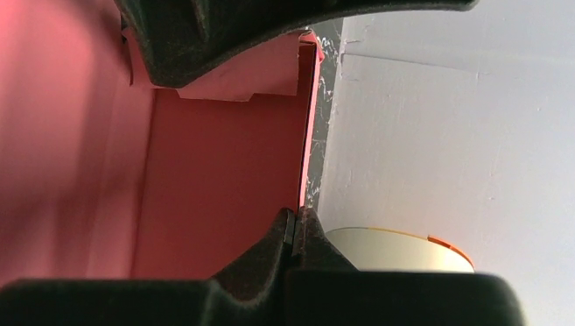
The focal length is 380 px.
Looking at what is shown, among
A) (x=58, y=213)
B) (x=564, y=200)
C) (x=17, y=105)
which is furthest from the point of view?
(x=564, y=200)

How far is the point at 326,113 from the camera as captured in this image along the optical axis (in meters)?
0.622

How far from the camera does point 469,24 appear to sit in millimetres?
610

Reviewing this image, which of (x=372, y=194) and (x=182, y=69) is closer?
(x=182, y=69)

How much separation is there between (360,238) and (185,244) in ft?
1.163

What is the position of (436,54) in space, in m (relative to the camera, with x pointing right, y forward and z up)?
(0.252, 0.626, 0.183)

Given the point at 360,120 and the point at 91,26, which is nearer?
the point at 91,26

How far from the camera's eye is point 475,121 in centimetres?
61.3

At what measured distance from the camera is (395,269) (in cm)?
45.8

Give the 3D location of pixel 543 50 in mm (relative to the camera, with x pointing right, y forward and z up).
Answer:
(414, 581, 182)

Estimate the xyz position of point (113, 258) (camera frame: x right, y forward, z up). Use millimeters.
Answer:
(-77, 172, -42)

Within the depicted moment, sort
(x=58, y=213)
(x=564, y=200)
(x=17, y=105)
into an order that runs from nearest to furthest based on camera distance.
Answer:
(x=17, y=105)
(x=58, y=213)
(x=564, y=200)

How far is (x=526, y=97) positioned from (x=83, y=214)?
65.3 cm

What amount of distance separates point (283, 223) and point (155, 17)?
0.079 meters

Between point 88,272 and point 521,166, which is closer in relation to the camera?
point 88,272

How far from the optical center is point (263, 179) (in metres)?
0.163

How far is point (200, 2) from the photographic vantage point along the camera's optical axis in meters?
0.117

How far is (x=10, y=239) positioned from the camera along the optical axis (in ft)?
0.415

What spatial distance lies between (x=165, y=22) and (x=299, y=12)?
0.150ft

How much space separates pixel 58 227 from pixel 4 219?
0.067 feet

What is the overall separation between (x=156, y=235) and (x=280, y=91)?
0.089 meters

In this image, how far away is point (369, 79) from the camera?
65.7 cm

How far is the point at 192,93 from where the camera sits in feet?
0.557
